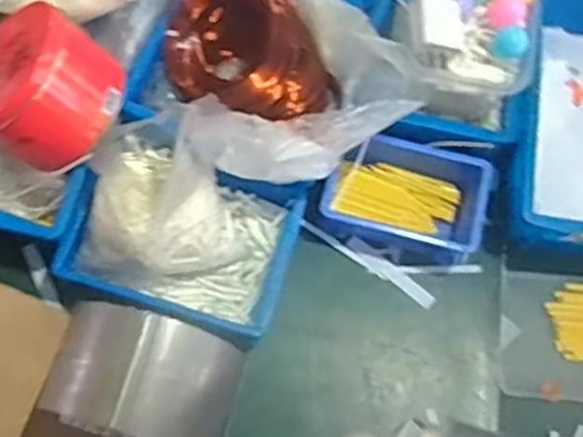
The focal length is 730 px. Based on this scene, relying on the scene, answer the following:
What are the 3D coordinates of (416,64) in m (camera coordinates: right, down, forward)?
(0.111, -0.140, 0.695)

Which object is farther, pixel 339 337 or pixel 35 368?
pixel 339 337

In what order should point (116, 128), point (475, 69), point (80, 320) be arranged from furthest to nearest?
point (475, 69) → point (116, 128) → point (80, 320)

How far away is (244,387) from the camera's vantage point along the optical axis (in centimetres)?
68.8

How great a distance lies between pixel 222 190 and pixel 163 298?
121 mm

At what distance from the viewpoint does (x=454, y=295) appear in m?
0.744

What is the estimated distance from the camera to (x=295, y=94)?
731 millimetres

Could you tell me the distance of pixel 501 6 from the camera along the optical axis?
2.412ft

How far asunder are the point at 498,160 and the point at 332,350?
24.3 cm

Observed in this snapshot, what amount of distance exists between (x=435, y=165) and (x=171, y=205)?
0.276m

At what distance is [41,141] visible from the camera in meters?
0.626

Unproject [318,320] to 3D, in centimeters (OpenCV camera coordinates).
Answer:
(2.5, 9.9, 71.8)

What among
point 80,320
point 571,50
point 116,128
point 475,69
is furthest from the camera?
point 571,50

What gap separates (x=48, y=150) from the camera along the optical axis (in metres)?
0.634

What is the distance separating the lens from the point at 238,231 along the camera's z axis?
704mm

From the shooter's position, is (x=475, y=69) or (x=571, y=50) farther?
(x=571, y=50)

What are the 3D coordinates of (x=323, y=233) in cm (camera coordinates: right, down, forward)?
(3.0, 1.6, 74.0)

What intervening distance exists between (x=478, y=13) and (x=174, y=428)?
1.604 ft

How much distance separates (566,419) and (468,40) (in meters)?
0.367

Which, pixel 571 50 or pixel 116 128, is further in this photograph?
pixel 571 50

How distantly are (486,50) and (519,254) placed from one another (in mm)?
204

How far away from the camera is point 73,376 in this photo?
0.545 meters

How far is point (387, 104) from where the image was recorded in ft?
2.155
